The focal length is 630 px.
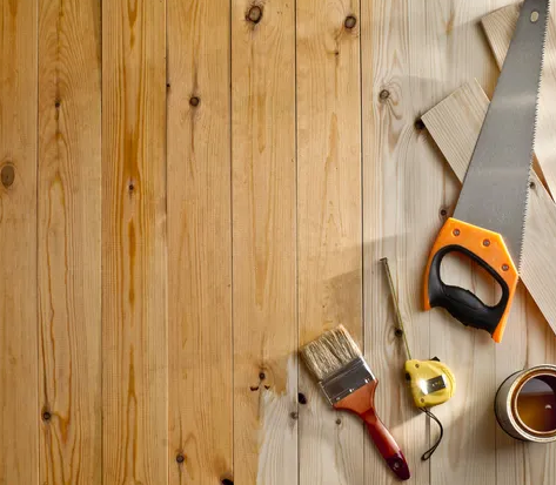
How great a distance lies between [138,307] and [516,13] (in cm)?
88

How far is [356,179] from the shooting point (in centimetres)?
116

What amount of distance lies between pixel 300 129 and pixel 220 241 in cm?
25

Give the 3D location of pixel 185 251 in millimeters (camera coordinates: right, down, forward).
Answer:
(-173, 17, 1170)

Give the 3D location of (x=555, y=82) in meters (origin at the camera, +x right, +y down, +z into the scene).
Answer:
(0.50, -0.29, 1.14)

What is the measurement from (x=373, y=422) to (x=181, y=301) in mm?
405

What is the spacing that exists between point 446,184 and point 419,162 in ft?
0.21

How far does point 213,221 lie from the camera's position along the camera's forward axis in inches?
45.9

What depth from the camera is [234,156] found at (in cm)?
117

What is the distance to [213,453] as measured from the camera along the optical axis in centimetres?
116

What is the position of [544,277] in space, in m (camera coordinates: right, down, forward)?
(0.47, 0.06, 1.12)

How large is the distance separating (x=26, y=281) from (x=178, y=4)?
601 mm

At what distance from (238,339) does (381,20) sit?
64 cm

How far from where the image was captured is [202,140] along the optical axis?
46.2 inches

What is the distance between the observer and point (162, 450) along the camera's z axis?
116 centimetres

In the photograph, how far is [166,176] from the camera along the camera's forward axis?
118 cm

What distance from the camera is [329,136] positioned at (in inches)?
45.6

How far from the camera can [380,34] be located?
1.16 meters
